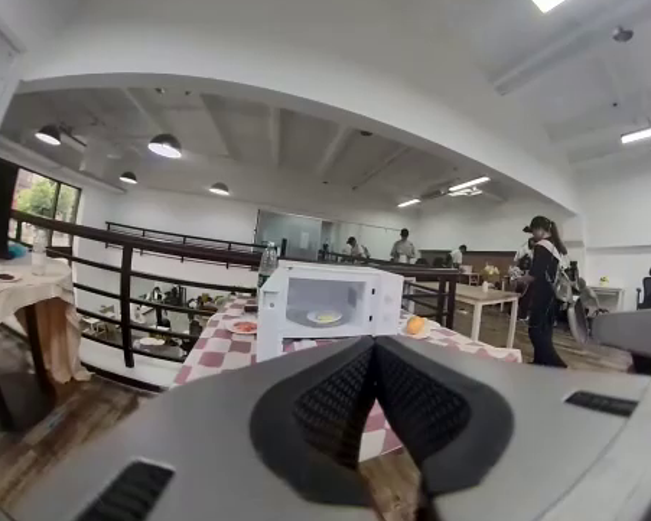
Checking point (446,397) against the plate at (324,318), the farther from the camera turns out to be the plate at (324,318).
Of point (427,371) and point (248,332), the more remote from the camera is point (248,332).
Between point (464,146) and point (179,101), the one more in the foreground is point (464,146).
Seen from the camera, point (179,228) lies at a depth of 4.75 m.
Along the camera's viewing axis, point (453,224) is 4.94 m out.
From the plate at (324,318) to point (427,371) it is 0.82 m.
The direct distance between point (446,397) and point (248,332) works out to 0.84 m.
